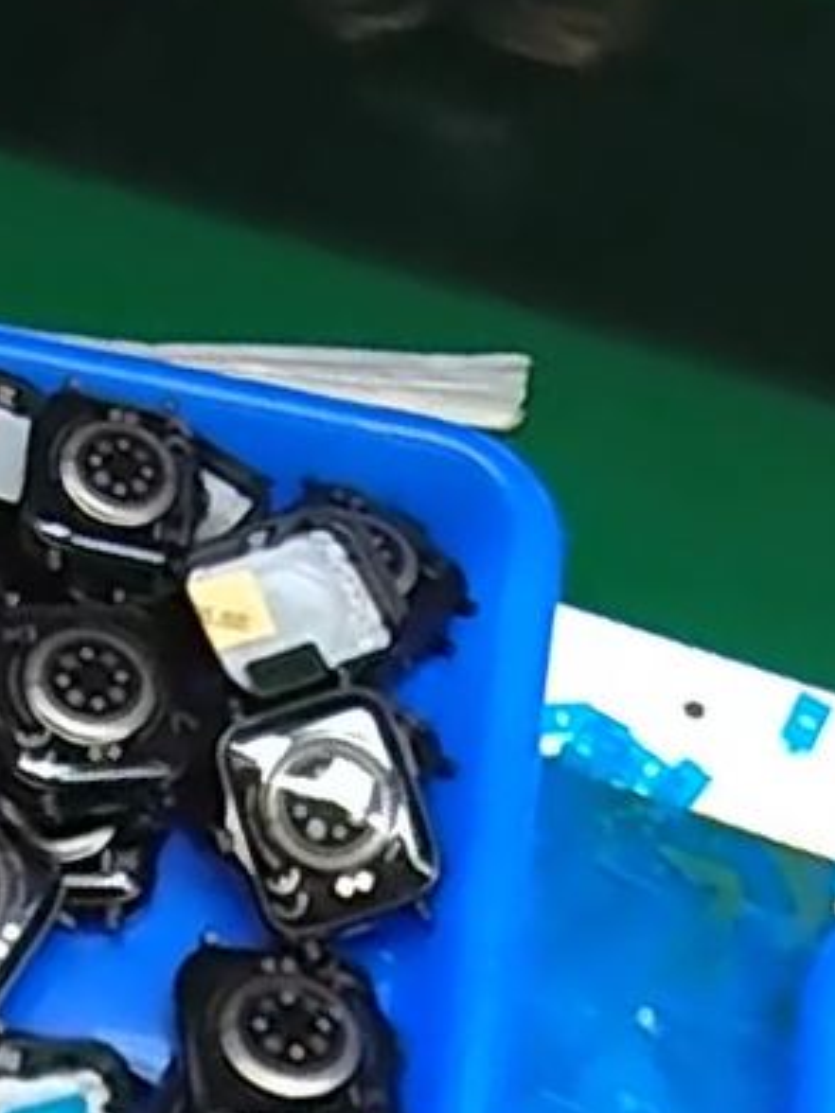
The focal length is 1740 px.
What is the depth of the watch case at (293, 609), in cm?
35.4
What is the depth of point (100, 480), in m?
0.358
